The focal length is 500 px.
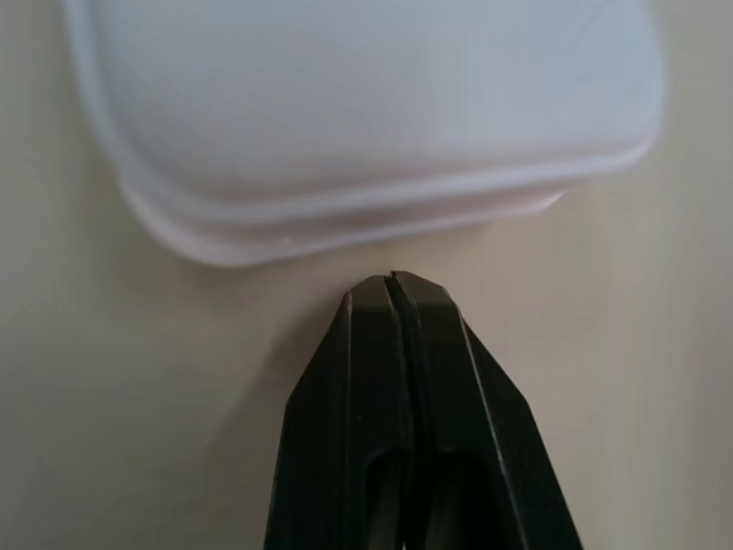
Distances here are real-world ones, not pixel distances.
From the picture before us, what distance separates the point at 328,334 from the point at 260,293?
2.1 centimetres

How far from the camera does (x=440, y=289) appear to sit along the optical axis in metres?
0.079

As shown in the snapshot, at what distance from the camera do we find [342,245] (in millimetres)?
90

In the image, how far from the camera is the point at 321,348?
2.75 inches

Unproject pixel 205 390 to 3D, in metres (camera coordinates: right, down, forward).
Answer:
(-0.027, 0.019, 0.082)

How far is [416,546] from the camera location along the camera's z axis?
0.064m

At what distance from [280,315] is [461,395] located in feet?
0.129

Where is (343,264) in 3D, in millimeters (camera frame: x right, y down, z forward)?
(-4, -2, 90)

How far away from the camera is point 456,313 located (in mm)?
73

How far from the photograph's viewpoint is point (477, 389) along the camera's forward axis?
6.3 centimetres

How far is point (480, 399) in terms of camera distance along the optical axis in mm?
62

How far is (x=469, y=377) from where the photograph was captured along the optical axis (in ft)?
0.209

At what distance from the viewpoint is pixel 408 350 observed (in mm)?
68

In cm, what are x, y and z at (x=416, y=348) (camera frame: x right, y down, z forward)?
(0.7, 1.0, 6.7)
